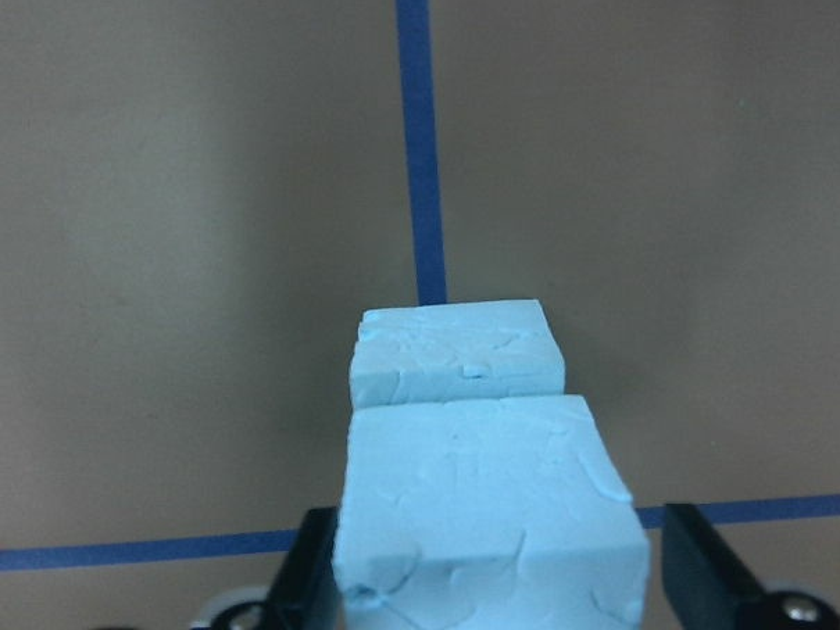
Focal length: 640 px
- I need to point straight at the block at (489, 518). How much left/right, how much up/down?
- 0.004 meters to the left, 0.016 meters up
